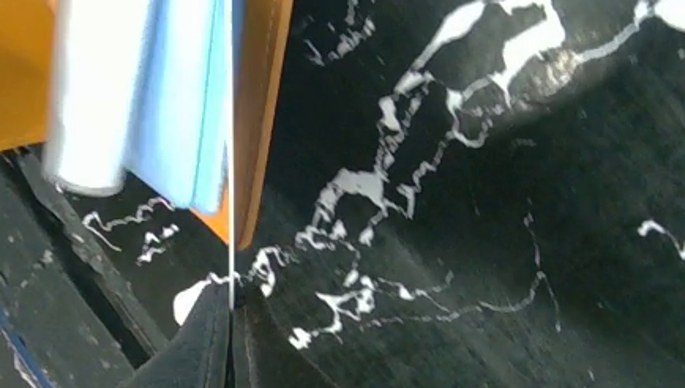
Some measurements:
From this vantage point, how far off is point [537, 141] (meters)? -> Estimated at 0.159 m.
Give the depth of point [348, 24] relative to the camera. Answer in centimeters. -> It's 17.2 cm away.
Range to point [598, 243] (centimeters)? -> The camera is 15.9 cm from point [598, 243].
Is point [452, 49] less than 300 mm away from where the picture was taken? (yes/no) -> yes
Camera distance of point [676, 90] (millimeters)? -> Its depth is about 143 mm.
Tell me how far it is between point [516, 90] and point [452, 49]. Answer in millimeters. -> 17 mm
